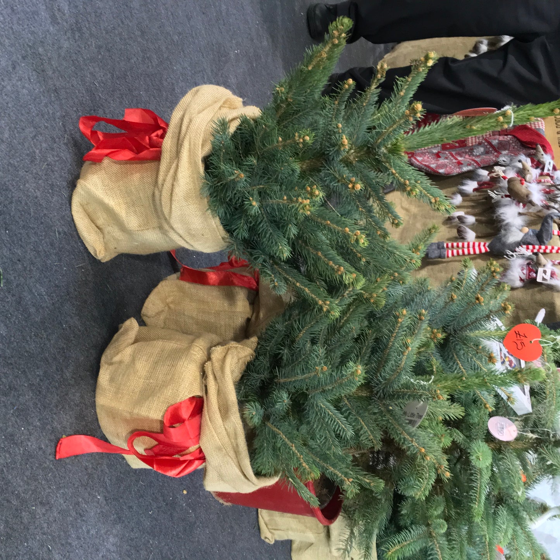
So how far is the red checked fabric at pixel (479, 149) from the red plant pot at pixel (286, 502)?

90.7cm

Say the depth of point (476, 128).

84.1cm

Farther one, the red checked fabric at pixel (479, 149) or the red satin ribbon at pixel (164, 447)?

The red checked fabric

Give me the difference in range between point (517, 64) and point (33, 317), the first being farther.

32.2cm

What depth does the camera see the orange heart price tag at pixel (524, 342) at?

100.1cm

Could you estimate how far the red plant pot at pixel (286, 502) is from the camera?

113.9cm

